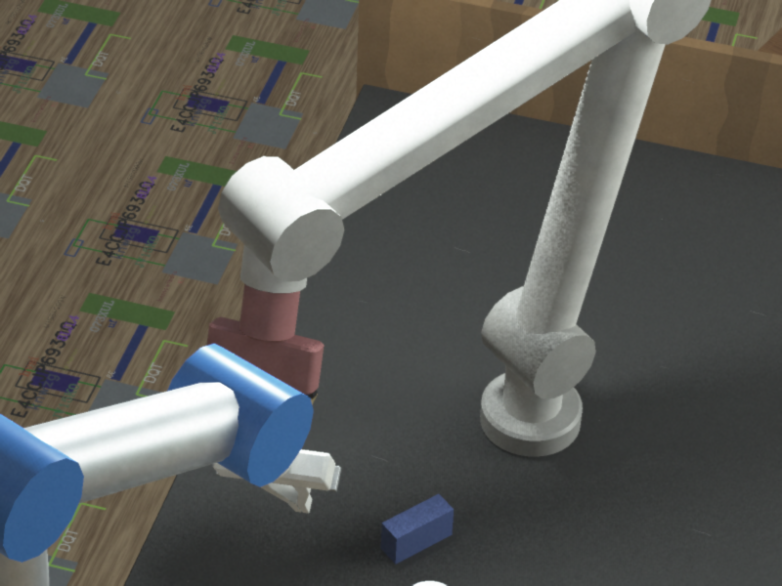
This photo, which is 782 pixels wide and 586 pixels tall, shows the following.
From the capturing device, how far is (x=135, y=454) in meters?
2.02

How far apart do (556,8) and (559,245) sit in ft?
1.01

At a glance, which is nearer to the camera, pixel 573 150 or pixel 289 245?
pixel 289 245

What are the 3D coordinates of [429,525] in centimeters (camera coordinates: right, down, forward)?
(4.4, 26.6, 280.5)

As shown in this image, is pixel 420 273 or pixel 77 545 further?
pixel 77 545

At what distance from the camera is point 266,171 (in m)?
2.58

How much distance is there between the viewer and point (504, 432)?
2925mm

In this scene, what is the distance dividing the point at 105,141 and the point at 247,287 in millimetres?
1972

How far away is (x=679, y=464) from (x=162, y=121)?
6.146 ft

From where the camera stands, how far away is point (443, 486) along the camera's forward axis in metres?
2.90

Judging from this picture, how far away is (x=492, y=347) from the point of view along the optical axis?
2.90 m

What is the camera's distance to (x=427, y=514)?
110.59 inches

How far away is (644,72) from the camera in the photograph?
8.674ft

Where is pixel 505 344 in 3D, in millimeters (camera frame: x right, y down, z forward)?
(134, 60, 2867)

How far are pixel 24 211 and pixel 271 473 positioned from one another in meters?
2.28

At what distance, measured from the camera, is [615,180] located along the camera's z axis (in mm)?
2727

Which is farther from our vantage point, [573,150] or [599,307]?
[599,307]
